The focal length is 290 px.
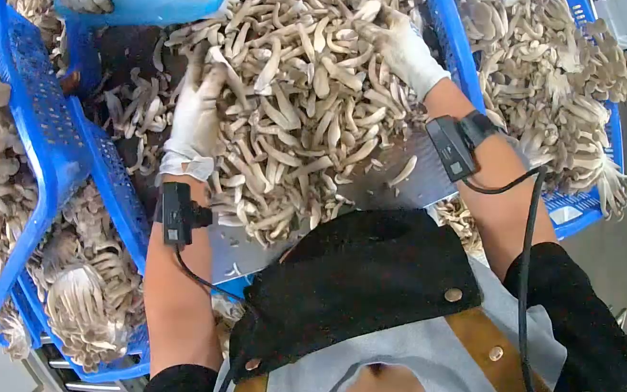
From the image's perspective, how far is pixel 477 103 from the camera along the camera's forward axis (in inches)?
14.73

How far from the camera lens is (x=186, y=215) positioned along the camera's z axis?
0.309 meters

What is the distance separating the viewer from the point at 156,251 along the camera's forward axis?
1.006 feet

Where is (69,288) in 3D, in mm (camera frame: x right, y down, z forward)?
(-450, 177, 385)

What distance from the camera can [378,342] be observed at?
216 millimetres

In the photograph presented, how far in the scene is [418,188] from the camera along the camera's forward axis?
570 millimetres

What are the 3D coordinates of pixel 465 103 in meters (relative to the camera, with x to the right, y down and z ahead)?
(0.183, -0.109, 0.305)

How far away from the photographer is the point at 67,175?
1.058 feet

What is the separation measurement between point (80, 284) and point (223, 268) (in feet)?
1.018

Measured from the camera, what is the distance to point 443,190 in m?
0.565

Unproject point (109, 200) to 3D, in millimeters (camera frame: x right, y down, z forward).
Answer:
(-341, 9, 408)

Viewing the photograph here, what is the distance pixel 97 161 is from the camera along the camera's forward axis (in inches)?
15.95

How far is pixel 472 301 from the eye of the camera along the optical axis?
0.196 metres

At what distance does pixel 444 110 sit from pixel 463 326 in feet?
0.787

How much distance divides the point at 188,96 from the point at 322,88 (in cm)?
25.3
